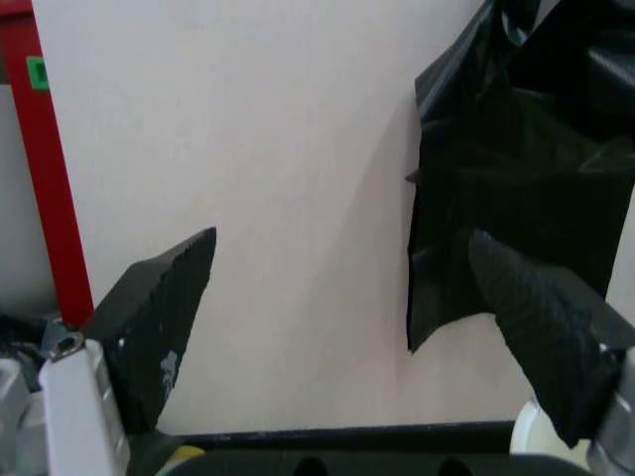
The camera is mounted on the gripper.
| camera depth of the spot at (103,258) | 481 mm |
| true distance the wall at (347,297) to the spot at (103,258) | 377 mm |
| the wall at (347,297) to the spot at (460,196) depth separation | 104 mm |
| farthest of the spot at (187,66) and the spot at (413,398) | the spot at (413,398) |
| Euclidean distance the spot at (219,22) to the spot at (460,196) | 350 mm |
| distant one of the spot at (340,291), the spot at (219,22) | the spot at (340,291) |
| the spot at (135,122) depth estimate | 432 mm |
